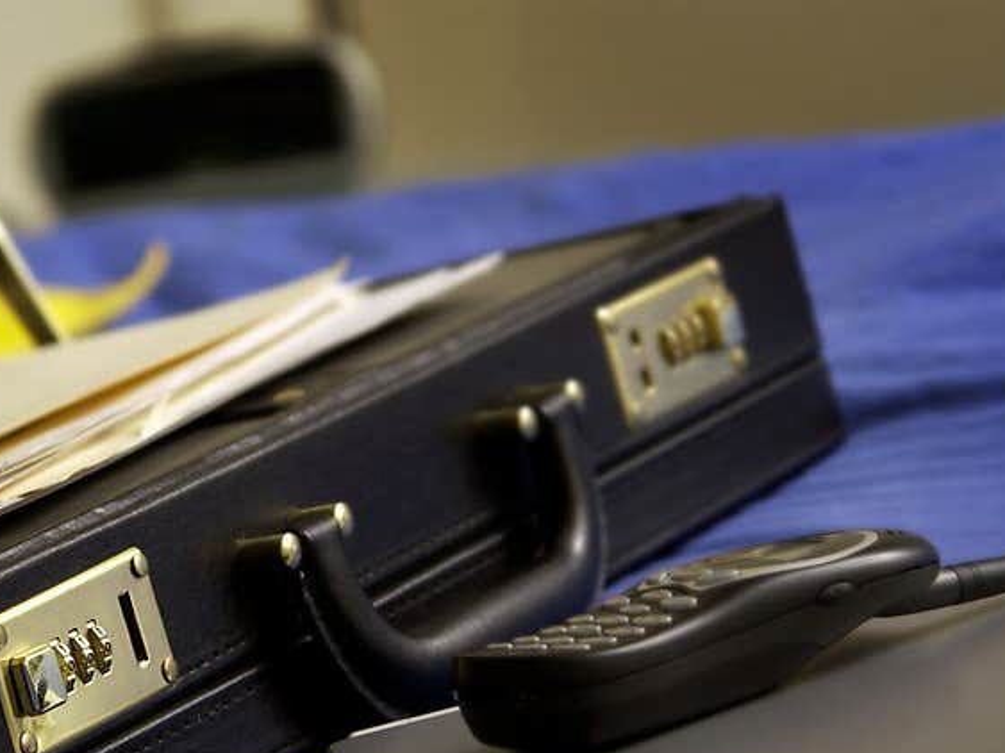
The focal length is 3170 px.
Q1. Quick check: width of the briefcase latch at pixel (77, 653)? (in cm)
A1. About 5.4 cm.

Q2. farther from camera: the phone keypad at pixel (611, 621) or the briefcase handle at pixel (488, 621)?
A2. I think the briefcase handle.

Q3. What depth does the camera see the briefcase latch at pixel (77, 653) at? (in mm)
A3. Roughly 849 mm.

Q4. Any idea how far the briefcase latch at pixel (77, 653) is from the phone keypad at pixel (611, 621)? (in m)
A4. roughly 0.146 m

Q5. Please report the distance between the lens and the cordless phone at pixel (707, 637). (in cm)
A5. It's roughly 78.6 cm from the lens.

